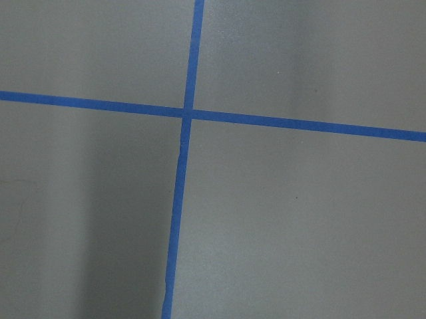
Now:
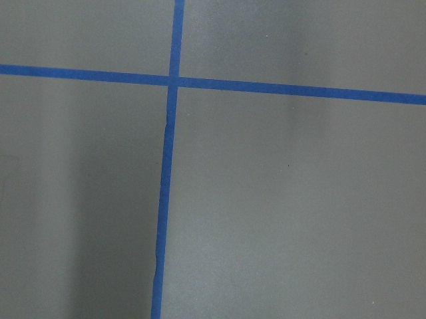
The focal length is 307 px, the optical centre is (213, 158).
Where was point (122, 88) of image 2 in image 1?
[138, 118]
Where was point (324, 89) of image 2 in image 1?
[330, 124]
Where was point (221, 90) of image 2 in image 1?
[233, 122]
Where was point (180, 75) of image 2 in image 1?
[194, 108]
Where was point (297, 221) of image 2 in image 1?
[301, 249]
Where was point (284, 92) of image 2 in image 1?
[292, 126]
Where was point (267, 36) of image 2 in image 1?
[277, 73]
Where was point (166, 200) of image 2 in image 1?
[177, 226]
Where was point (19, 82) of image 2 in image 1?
[38, 110]
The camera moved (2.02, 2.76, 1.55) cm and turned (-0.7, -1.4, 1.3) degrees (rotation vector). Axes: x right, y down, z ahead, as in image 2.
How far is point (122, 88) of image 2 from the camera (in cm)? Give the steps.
In image 1: (138, 118)
Lens distortion: small
With the camera's turn undone = (138, 118) rotated by (0.7, 1.4, -1.3) degrees = (145, 116)
Parallax in y = 116 − 88 = 28 px
Pixels from centre = 116 − 158 = -42 px
Depth = (focal length × move down − pixels from centre × move ahead) / parallax = (307 × 2.76 − (-42) × 1.55) / 28 = (847.32 − (-65.1)) / 28 = 912.42 / 28 = 32.6 cm
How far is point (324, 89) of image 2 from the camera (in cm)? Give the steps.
In image 1: (330, 124)
Lens distortion: small
With the camera's turn undone = (330, 124) rotated by (0.7, 1.4, -1.3) degrees = (338, 117)
Parallax in y = 117 − 89 = 28 px
Pixels from centre = 117 − 158 = -41 px
Depth = (focal length × move down − pixels from centre × move ahead) / parallax = (307 × 2.76 − (-41) × 1.55) / 28 = (847.32 − (-63.55)) / 28 = 910.87 / 28 = 32.5 cm
